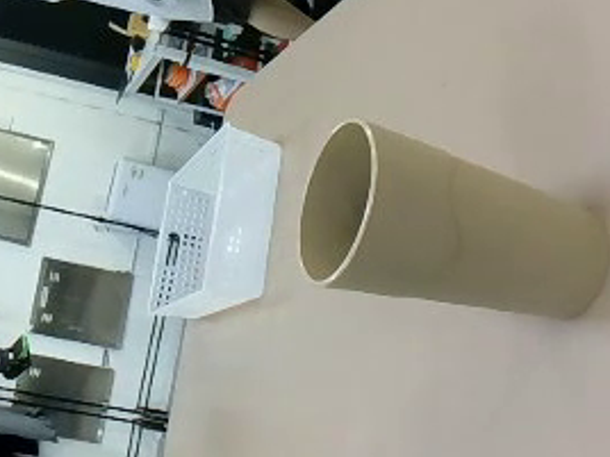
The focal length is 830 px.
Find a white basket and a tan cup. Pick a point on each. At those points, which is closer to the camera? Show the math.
White basket: pixel (224, 189), depth ≈ 95.5 cm
Tan cup: pixel (406, 219), depth ≈ 37.6 cm
Comparison: 37.6 < 95.5
Closer to the camera: tan cup
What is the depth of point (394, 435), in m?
0.607
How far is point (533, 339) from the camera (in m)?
0.471
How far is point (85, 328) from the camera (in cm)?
416.1
